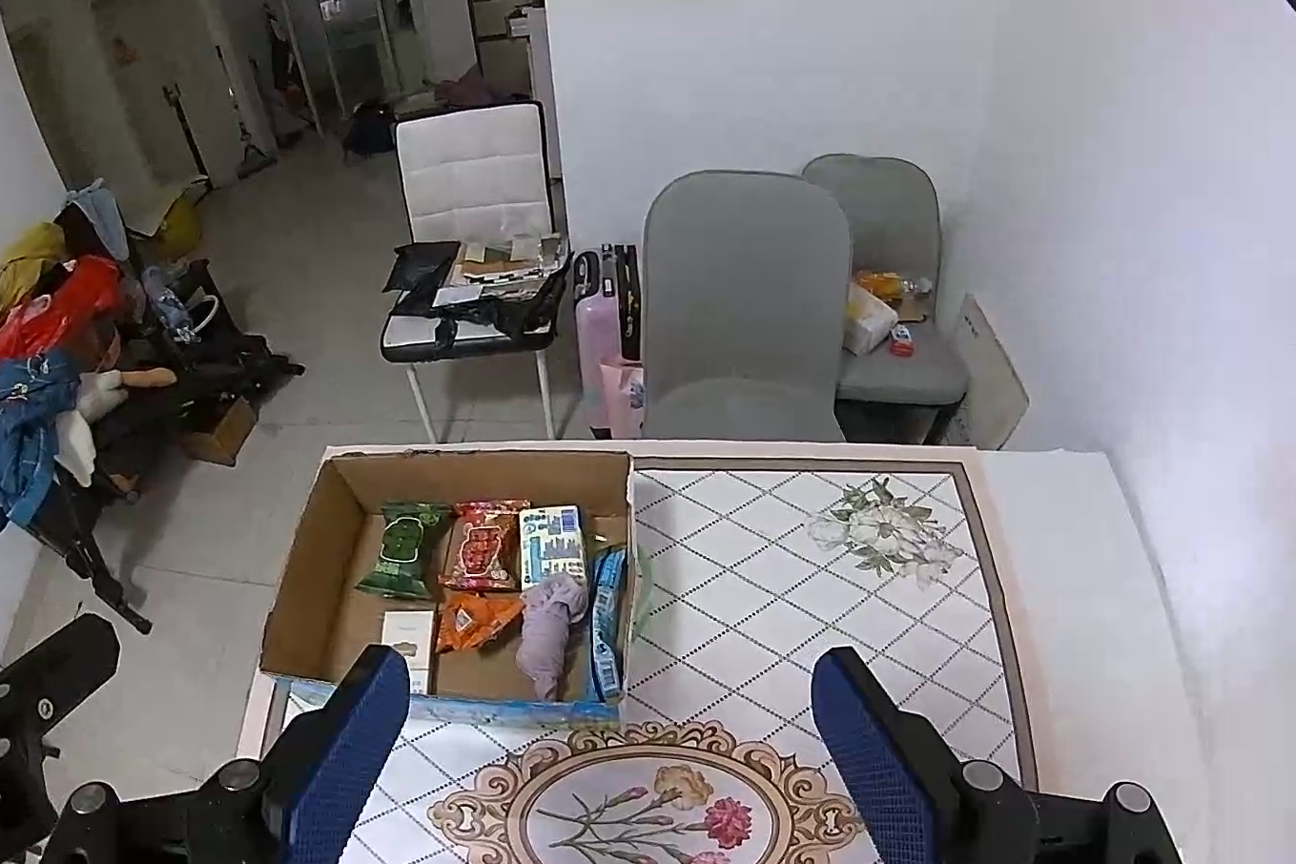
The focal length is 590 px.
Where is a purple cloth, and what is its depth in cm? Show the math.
Location: (556, 603)
Edges: (527, 675), (564, 574)
Span in the image = √((564 − 527)² + (675 − 574)²) = 108 px
Actual span ≈ 10.1 cm
Depth = focal length × actual span / span in the image = 590 × 10.1 / 108 = 55.2 cm
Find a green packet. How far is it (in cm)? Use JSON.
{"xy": [413, 524], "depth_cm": 61.3}
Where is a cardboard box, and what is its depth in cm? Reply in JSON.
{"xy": [217, 443], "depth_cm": 167.1}
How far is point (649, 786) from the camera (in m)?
0.49
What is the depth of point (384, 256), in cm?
240.5
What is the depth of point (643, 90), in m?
1.10
